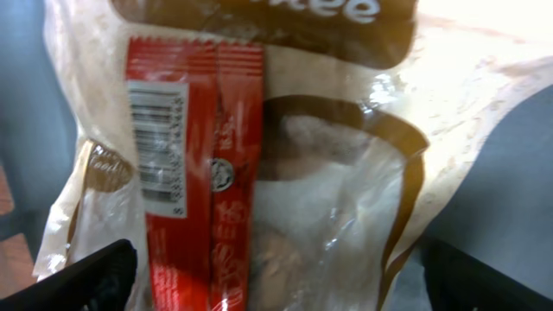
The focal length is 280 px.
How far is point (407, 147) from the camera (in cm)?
8.1
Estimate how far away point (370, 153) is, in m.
0.082
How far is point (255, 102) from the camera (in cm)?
7.2
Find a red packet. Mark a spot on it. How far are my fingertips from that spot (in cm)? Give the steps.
Where the fingertips would meet: at (274, 255), depth ~ 9.5 cm
Red packet: at (238, 57), depth ~ 6.9 cm
Ahead = object depth - fingertip depth = 6.9 - 9.5 = -2.6 cm
Right of the fingertips ~ -0.9 cm
Down from the fingertips ~ -5.8 cm
Distance = sqrt(ahead**2 + right**2 + down**2) = sqrt((-2.6)**2 + (-0.9)**2 + (-5.8)**2) = 6.4 cm
